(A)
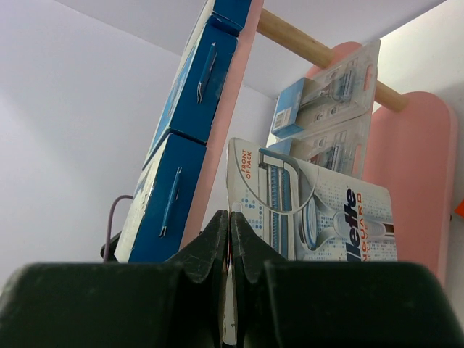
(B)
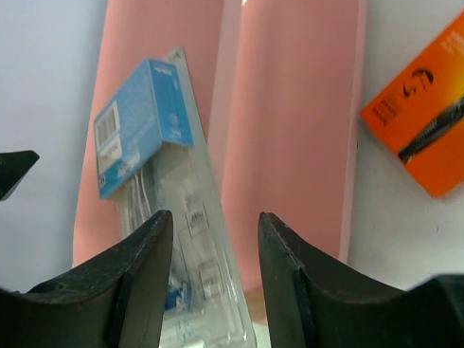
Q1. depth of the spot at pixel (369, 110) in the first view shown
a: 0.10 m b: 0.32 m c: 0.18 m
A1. b

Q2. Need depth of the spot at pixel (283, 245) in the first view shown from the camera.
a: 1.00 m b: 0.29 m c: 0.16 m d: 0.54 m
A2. c

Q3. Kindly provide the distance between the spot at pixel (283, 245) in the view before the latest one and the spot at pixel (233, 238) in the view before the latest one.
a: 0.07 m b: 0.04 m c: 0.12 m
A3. a

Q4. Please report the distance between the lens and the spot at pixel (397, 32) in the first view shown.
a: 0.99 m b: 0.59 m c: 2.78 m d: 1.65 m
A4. b

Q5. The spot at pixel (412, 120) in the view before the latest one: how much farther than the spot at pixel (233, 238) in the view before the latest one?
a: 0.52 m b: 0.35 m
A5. b

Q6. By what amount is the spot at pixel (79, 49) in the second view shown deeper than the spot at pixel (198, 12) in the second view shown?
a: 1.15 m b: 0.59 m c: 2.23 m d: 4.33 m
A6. b

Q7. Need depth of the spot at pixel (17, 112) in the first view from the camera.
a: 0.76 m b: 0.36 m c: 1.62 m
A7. a

